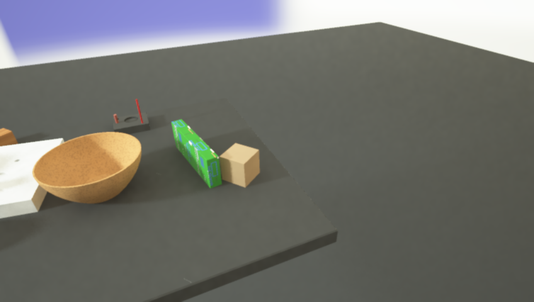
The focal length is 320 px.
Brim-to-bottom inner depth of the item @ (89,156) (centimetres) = 7.2
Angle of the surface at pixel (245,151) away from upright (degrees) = 90
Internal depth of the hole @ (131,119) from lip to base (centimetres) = 0.5
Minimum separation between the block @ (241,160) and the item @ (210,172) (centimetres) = 0.8
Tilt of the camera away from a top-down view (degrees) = 57
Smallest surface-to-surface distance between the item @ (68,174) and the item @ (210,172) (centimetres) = 8.4
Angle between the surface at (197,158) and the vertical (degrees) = 0
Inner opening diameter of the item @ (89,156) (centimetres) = 17.2
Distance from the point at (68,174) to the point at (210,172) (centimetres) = 27.9
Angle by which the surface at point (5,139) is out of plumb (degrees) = 0
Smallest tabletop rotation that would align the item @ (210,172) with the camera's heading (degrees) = 33
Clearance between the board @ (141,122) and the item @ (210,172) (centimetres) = 12.0
